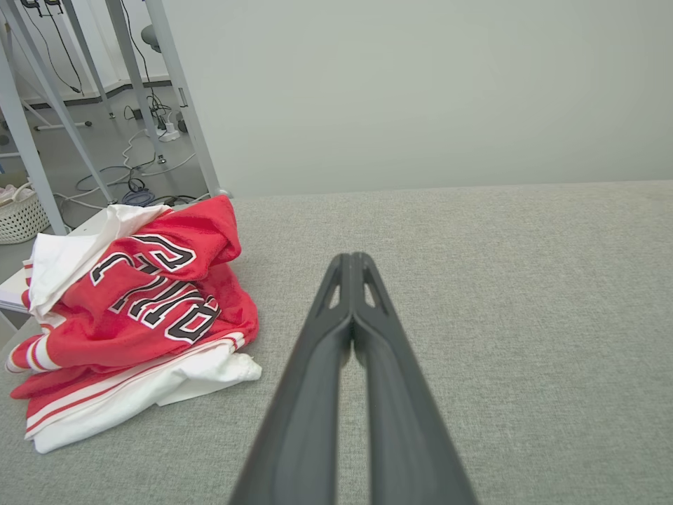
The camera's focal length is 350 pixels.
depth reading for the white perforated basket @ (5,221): 101.1 centimeters
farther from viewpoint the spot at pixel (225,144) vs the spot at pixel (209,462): The spot at pixel (225,144)
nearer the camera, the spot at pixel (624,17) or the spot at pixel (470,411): The spot at pixel (470,411)
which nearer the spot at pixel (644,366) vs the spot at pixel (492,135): The spot at pixel (644,366)
